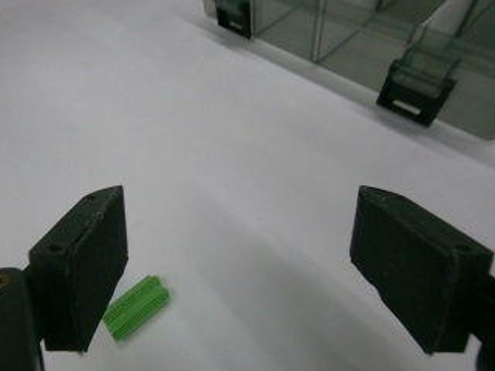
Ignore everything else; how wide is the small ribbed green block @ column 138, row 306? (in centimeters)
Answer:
Approx. 1.2 cm.
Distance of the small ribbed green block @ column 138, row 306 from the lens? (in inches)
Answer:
Approx. 5.0 in.
